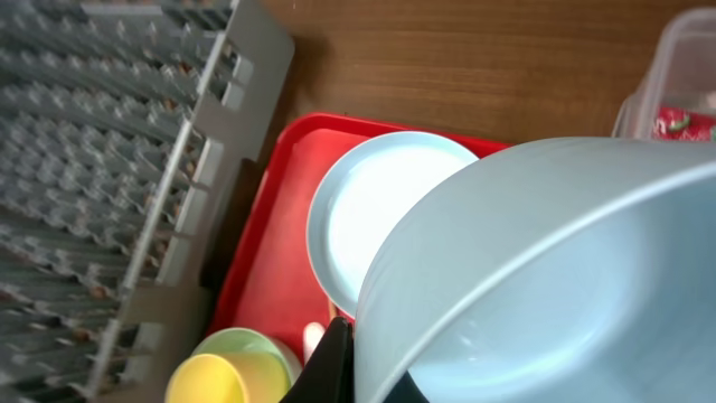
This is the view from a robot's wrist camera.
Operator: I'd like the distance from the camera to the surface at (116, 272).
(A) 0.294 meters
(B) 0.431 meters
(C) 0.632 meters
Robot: (B) 0.431 meters
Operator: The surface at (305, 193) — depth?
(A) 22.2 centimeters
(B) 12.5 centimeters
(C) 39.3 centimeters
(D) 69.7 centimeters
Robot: (C) 39.3 centimeters
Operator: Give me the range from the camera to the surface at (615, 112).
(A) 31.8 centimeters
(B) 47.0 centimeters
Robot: (A) 31.8 centimeters
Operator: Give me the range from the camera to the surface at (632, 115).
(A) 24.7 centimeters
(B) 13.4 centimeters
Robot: (A) 24.7 centimeters
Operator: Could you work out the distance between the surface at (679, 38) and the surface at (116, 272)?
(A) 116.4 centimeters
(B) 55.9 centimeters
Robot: (B) 55.9 centimeters
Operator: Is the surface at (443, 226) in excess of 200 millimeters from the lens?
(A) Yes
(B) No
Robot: (B) No
